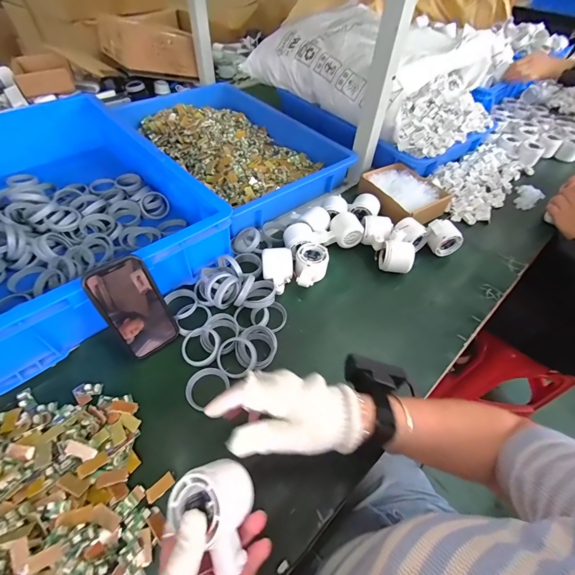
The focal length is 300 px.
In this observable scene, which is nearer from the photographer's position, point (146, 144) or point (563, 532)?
point (563, 532)

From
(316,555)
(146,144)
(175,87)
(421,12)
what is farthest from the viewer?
(421,12)

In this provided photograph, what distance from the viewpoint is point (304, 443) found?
0.986 ft

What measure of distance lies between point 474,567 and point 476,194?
0.768 metres

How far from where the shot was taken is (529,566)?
0.199 m

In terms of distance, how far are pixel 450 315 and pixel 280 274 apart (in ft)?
1.004

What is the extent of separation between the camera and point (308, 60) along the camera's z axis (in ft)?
2.751

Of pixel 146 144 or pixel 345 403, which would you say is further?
pixel 146 144

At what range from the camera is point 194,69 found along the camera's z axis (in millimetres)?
1104

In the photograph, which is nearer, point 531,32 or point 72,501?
point 72,501

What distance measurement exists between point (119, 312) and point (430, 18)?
172.8cm

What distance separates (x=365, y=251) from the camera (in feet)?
2.029

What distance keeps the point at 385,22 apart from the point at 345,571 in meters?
0.860

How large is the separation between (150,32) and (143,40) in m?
0.036

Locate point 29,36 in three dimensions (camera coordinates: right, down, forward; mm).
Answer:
(-1376, -1341, 1616)

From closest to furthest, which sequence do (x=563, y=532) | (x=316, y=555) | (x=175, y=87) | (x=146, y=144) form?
(x=563, y=532), (x=316, y=555), (x=146, y=144), (x=175, y=87)

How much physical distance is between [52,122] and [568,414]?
2.158m

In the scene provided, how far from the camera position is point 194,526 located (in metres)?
0.239

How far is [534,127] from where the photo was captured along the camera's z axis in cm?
98.9

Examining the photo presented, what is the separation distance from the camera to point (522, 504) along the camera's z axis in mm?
278

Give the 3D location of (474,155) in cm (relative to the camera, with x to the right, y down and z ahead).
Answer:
(52.9, -37.5, 85.7)

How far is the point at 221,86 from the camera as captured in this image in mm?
984

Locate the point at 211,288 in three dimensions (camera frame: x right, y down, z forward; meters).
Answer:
(-0.125, 0.001, 0.498)
